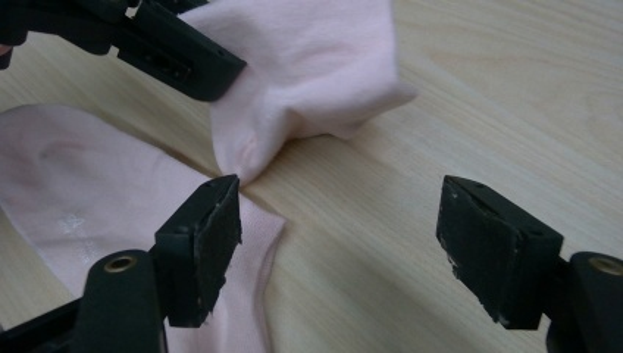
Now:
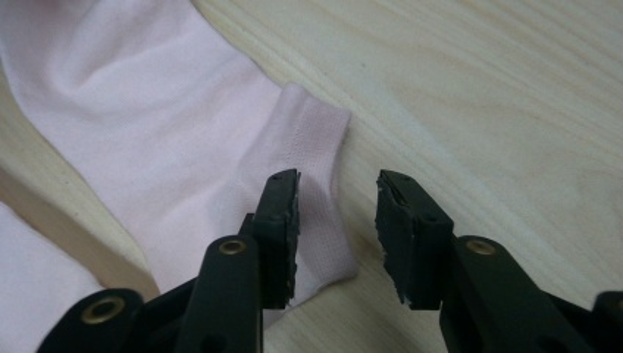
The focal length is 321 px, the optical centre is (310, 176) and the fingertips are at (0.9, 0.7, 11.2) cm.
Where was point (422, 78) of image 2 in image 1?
[449, 45]
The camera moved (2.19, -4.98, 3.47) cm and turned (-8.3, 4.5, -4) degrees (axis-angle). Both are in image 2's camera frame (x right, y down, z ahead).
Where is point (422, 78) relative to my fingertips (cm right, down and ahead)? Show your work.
Match in image 1: (449, 45)
Lens distortion: small
Corrected for the turn = (449, 45) rotated by (8.3, -4.5, 4) degrees = (439, 2)
Shift in y = 2 - 78 = -76 px
Pixels from centre = 2 - 176 = -174 px
Depth = (focal length * move down - pixels from centre * move ahead) / shift = (321 * (-4.98) - (-174) * 3.47) / (-76) = (-1598.58 - (-603.78)) / (-76) = -994.8 / (-76) = 13.1 cm
Right of the camera = (x - centre x) * depth / focal length = (422 - 310) * 13.1 / 321 = 4.6 cm
Down from the camera = (y - centre y) * depth / focal length = (78 - 176) * 13.1 / 321 = -4.0 cm
From the fingertips = (right, down, depth) - fingertips = (4.6, -4.0, 13.1) - (0.9, 0.7, 11.2) = (3.7, -4.7, 1.9) cm
Between the fingers? no
